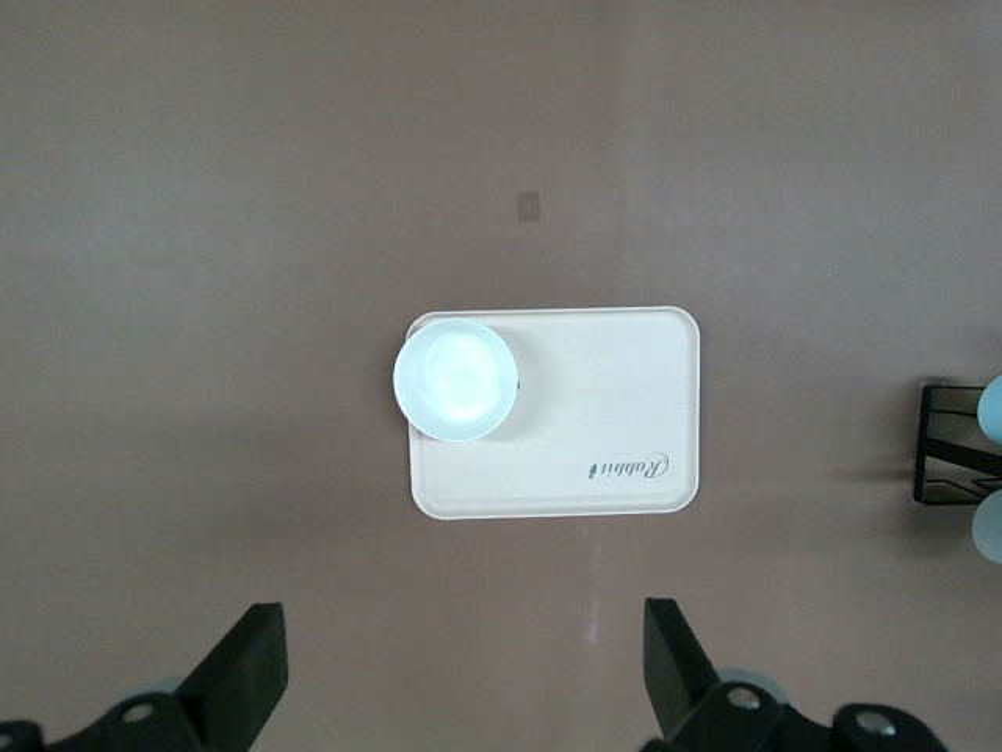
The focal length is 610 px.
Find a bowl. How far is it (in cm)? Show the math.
Location: (454, 372)
Endpoints: (393, 379), (517, 379)
Span in pixels = 517 - 393 = 124 px
Physical span: about 12.0 cm
Depth = focal length * physical span / span in pixels = 610 * 12.0 / 124 = 59.0 cm
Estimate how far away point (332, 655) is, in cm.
66.7
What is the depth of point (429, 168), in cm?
61.5
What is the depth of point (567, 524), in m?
0.657
